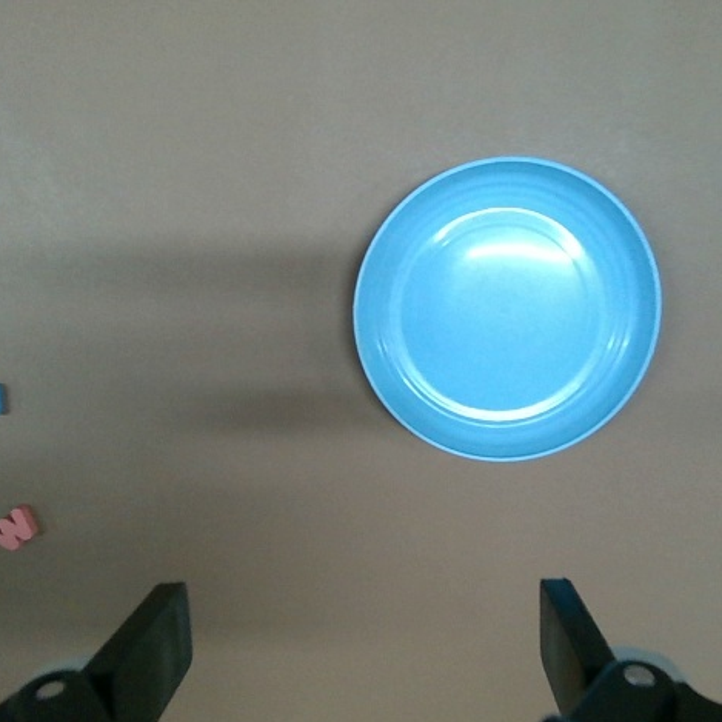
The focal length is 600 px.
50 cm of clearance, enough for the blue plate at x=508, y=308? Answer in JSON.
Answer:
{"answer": true}
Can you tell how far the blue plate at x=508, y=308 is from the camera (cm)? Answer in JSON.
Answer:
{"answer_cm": 40.2}
